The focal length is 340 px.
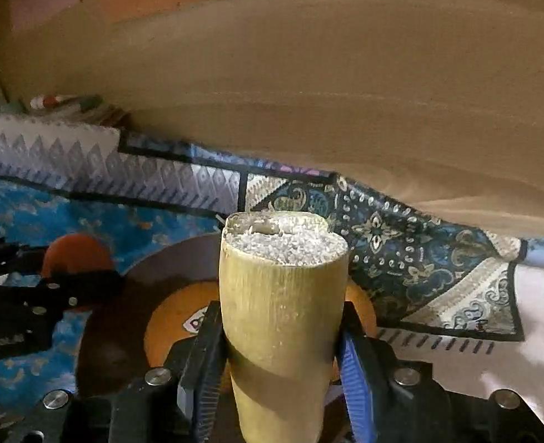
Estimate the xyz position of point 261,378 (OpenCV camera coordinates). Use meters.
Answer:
(-0.003, 0.049, 0.100)

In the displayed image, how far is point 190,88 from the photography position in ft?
0.925

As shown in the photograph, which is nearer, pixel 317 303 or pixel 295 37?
pixel 317 303

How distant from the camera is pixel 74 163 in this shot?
254 mm

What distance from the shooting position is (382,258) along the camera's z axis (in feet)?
0.893

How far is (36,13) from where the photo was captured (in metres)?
0.272

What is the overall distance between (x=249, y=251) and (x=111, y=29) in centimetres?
29.7

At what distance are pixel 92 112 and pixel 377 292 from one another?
1.038 ft

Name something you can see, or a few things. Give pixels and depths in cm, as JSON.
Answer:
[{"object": "orange", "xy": [176, 321], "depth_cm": 16.5}, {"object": "bowl", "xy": [110, 338], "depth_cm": 21.4}, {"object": "apple", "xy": [76, 255], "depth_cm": 17.9}, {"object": "wooden wall", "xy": [343, 82], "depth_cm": 23.3}]

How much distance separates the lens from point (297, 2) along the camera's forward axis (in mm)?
206

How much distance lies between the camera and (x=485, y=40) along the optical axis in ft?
0.564

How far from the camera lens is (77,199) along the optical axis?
266mm

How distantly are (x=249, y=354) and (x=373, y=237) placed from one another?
7.92 inches

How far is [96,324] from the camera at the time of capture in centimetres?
21.7

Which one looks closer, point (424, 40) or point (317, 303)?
point (317, 303)

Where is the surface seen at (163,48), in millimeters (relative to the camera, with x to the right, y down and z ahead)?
(-96, -153, 265)

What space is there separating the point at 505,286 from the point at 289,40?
256mm

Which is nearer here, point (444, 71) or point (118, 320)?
point (444, 71)
